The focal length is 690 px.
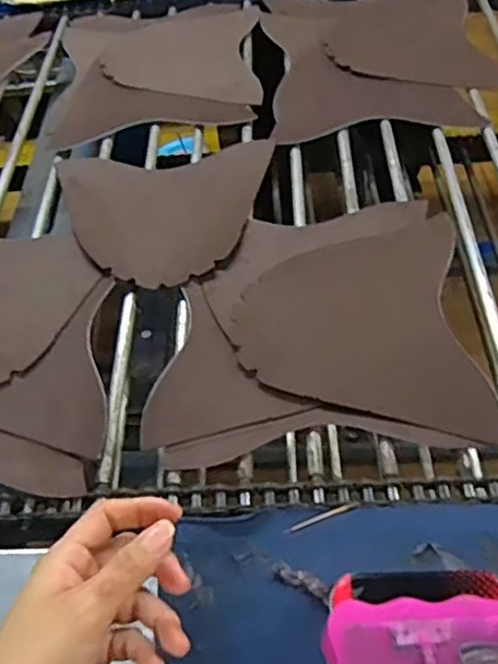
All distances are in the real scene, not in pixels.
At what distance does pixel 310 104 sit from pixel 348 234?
0.772 ft

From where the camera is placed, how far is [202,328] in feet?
2.097

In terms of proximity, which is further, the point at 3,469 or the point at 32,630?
the point at 3,469

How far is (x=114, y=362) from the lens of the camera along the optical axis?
622mm

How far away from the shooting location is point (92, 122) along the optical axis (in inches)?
34.03

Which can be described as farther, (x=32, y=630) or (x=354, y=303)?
(x=354, y=303)

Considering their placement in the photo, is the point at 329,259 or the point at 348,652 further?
the point at 329,259

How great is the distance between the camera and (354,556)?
0.479m

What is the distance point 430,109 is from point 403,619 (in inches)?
26.34

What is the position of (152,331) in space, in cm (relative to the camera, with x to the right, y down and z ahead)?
(-9.0, -0.1, 64.0)

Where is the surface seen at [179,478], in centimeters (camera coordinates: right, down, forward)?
(-5.6, 11.7, 55.4)

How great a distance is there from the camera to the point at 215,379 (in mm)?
606

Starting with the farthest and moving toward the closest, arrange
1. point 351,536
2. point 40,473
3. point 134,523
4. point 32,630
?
point 40,473, point 351,536, point 134,523, point 32,630

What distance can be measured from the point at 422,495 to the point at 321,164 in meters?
0.405

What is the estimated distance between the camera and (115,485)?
0.551 meters

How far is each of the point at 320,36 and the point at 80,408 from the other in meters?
0.629

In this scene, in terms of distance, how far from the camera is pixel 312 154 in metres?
0.794

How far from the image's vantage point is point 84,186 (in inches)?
30.84

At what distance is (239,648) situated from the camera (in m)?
0.453

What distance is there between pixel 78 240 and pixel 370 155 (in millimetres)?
344

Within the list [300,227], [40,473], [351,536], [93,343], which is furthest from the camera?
[300,227]

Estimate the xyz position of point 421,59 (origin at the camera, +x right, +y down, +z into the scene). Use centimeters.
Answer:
(22.8, -36.1, 90.1)

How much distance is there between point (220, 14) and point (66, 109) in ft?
0.946
